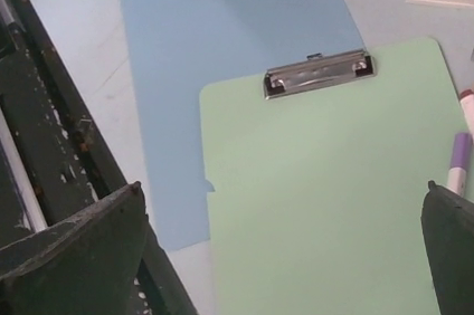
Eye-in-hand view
Of the blue clipboard at column 219, row 27 and the purple-capped marker at column 463, row 139, the fingertips are closer to the purple-capped marker.
Compared with the fingertips, the green clipboard at column 324, row 158 sits off to the side by 3.2 centimetres right.
The camera depth at the green clipboard at column 324, row 158 is 39.8 centimetres.
